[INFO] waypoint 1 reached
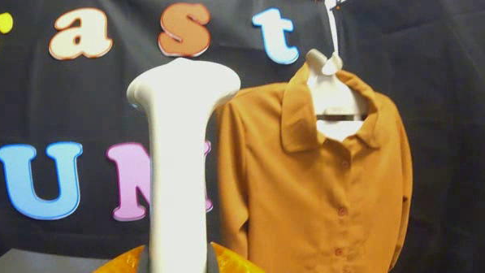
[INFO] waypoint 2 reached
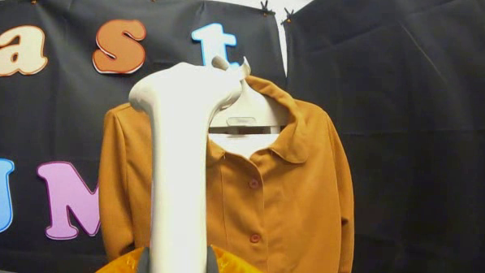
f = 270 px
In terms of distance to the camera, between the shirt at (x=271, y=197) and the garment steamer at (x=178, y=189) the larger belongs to the shirt.
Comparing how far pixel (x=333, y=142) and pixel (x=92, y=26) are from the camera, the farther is pixel (x=92, y=26).
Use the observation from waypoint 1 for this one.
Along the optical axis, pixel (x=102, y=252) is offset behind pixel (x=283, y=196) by 34.3 cm.
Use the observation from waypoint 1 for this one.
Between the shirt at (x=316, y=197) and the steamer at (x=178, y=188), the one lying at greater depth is the shirt.
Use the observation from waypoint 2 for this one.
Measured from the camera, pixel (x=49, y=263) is 61.4 cm away.
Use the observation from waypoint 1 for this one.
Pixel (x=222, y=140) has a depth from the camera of 41.6 cm.
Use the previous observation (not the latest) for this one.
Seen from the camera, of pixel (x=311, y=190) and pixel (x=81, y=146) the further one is pixel (x=81, y=146).
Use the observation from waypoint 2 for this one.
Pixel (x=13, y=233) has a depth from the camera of 56.4 cm.
